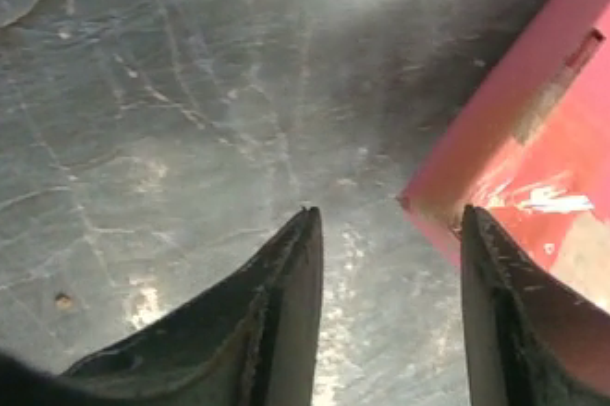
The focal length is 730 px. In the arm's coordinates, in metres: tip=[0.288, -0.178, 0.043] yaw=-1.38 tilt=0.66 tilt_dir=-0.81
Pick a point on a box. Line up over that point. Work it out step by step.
Box: pixel (603, 143)
Where the gripper would land: (307, 152)
Gap right in the image ≈ 0.058 m
Gap up in the image ≈ 0.004 m
Image right, in the arm's axes = (cos(yaw), sin(yaw)) = (cos(-1.38), sin(-1.38)) = (0.190, -0.982)
Image up, in the arm's axes = (-sin(yaw), cos(yaw)) = (0.982, 0.190)
Move = gap right × image right + gap up × image up = 0.058 × (0.190, -0.982) + 0.004 × (0.982, 0.190) = (0.015, -0.056) m
Goal = tip + move = (0.288, -0.178) + (0.015, -0.056) = (0.303, -0.234) m
Length of the move = √(0.015² + (-0.056)²) = 0.058 m
Lined up already (within 0.02 m)? 0.058 ≥ 0.02, so no
